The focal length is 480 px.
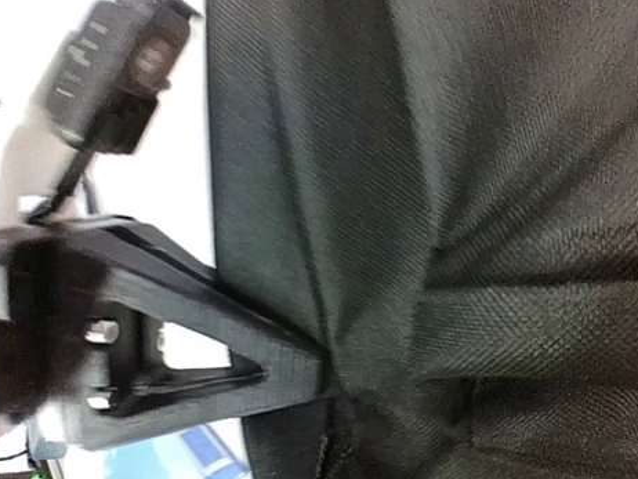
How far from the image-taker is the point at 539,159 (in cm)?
9.2

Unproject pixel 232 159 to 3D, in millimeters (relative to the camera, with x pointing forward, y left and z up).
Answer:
(121, 22, 21)

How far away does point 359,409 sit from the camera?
0.131 meters

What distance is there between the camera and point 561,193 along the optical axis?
0.091 m

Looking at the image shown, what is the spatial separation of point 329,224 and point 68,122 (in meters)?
0.083

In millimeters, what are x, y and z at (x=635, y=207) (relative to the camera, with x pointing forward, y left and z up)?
(80, -63, 7)

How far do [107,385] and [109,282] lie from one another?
0.034 meters

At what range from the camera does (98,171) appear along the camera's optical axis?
42.4 centimetres

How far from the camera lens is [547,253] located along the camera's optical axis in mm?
94

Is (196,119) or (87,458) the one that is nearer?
(196,119)

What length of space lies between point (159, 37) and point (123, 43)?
0.015 meters

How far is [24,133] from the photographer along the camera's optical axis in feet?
0.416

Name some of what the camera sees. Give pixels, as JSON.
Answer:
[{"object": "fabric", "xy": [546, 276]}]

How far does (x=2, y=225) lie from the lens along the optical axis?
5.15 inches

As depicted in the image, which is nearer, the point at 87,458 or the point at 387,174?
the point at 387,174

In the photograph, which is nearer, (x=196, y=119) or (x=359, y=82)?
(x=359, y=82)

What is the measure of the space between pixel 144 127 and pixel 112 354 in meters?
0.075

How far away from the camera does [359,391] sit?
130mm
